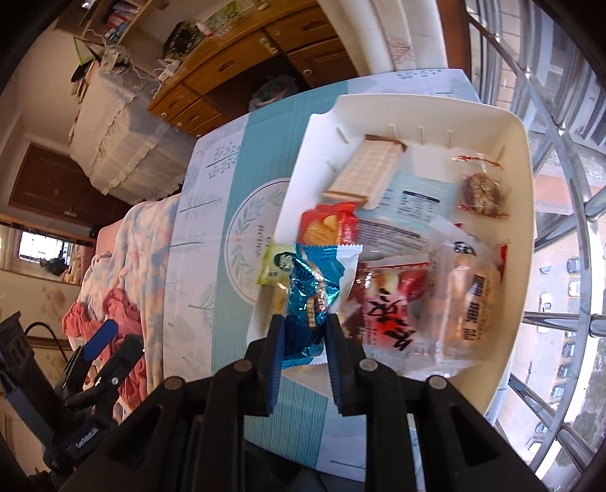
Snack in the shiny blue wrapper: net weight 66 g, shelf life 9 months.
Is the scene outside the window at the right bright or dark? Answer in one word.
Bright
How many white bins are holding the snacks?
Just one
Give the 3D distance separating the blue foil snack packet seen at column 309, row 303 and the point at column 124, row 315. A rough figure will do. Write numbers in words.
one hundred four centimetres
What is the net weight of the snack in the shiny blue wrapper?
66 g
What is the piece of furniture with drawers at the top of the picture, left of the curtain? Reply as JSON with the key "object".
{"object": "wooden desk"}
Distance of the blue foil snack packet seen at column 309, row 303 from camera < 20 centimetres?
yes
